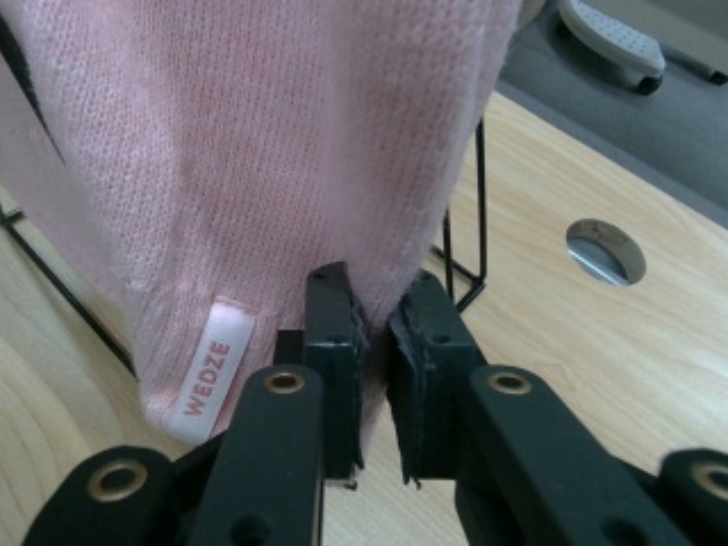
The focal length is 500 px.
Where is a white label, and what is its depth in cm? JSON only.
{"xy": [212, 385], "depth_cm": 14.6}
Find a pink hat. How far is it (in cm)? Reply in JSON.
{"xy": [267, 171], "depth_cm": 11.3}
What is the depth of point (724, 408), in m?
0.245
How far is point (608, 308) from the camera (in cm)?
27.1
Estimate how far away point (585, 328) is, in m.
0.261
